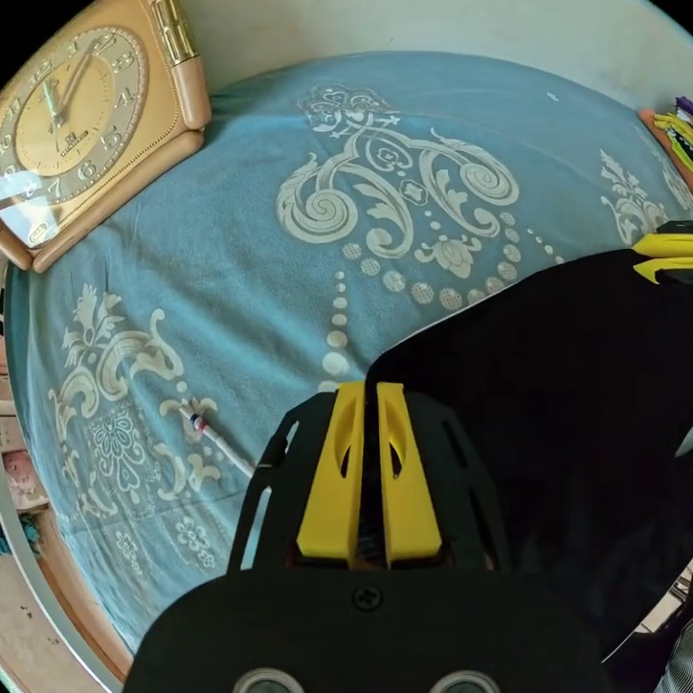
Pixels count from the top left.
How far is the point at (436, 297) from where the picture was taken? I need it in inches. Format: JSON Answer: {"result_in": 8}
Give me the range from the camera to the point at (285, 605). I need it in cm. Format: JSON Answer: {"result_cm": 4}
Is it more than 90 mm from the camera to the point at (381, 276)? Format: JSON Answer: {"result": true}
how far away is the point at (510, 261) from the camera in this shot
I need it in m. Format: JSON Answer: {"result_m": 0.21}
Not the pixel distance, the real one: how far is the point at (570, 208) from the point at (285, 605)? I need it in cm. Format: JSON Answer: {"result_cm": 39}
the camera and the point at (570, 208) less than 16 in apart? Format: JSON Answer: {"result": true}
